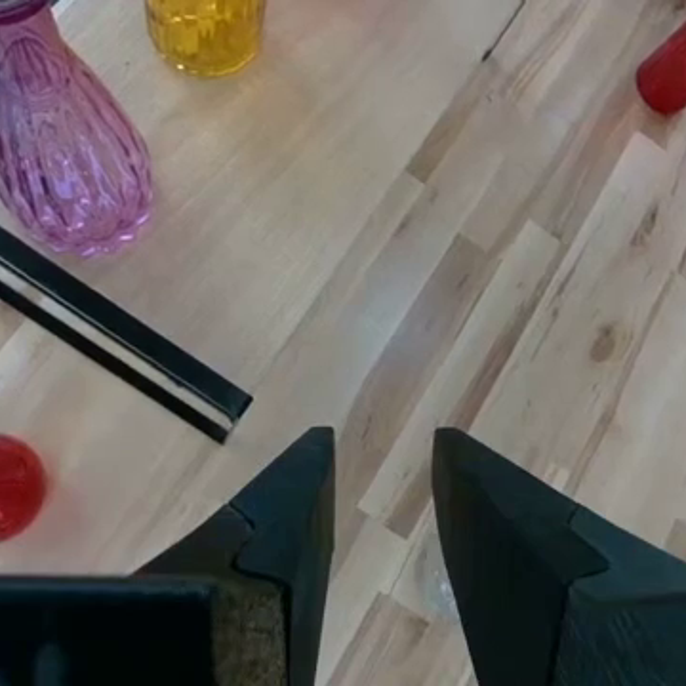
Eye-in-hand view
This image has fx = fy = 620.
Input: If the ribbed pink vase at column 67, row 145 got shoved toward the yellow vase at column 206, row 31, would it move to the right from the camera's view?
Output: Yes.
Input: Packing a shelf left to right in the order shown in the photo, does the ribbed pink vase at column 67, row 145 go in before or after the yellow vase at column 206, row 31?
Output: Before.
